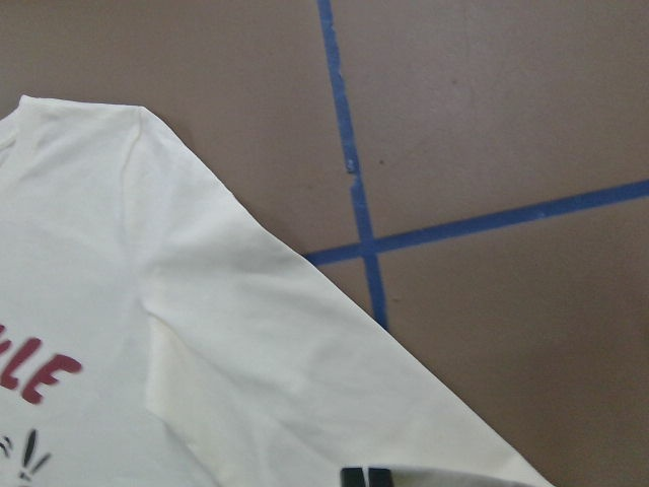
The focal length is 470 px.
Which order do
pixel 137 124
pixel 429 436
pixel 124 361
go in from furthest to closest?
pixel 137 124
pixel 124 361
pixel 429 436

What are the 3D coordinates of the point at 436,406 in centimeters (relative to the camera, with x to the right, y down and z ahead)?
(6.8, 10.1, 28.9)

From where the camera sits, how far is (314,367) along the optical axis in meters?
0.314

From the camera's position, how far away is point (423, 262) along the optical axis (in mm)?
309

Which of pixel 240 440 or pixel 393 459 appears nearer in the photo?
pixel 393 459

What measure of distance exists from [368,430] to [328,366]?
0.154 ft

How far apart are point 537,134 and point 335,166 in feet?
0.447

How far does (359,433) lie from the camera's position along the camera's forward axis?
0.298 metres

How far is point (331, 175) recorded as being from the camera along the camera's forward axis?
338 mm

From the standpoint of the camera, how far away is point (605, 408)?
26.7 centimetres

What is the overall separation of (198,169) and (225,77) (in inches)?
3.12

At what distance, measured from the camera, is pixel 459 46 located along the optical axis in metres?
0.330

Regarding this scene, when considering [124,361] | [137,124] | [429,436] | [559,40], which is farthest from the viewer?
[137,124]

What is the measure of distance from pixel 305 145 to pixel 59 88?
0.248m

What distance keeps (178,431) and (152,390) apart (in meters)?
0.036

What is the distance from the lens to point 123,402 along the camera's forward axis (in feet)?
1.134

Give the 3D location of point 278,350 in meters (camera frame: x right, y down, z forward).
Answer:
(-0.033, 0.075, 0.323)

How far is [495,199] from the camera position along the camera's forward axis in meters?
0.304

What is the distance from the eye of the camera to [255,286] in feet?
1.102

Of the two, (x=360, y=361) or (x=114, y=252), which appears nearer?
(x=360, y=361)

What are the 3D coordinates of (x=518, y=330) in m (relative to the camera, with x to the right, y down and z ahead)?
(0.118, 0.054, 0.286)

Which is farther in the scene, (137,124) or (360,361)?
(137,124)

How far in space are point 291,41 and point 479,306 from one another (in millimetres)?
245
